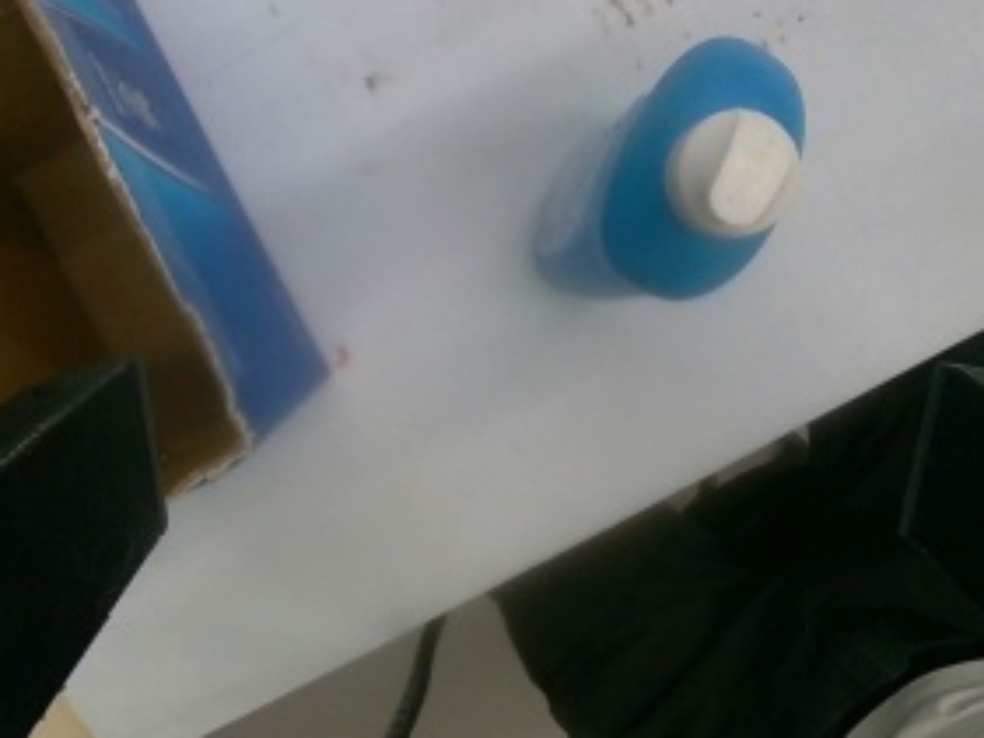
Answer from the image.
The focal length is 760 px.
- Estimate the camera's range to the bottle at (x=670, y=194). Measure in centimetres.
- Approximately 20.4 centimetres
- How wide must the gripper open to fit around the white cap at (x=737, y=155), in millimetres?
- Approximately 30 millimetres
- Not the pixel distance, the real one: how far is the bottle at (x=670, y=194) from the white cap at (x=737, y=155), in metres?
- Approximately 0.021 metres
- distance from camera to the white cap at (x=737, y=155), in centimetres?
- Approximately 18.9 centimetres
